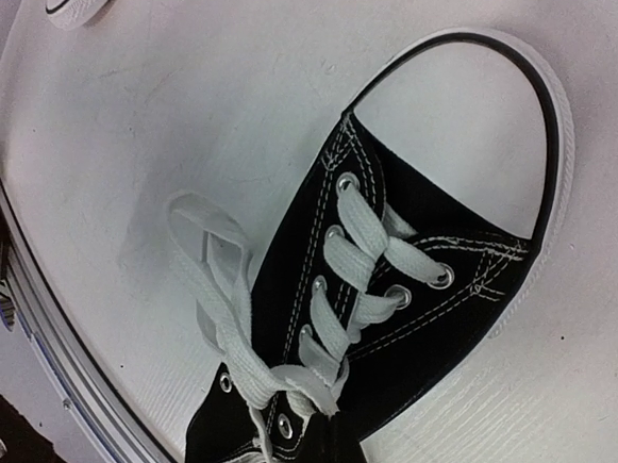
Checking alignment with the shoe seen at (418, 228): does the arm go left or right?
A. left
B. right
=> B
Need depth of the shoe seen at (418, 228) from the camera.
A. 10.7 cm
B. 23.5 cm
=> A
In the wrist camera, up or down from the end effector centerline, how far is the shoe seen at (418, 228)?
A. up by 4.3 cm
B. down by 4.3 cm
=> A
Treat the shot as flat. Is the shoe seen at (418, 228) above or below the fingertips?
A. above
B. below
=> A
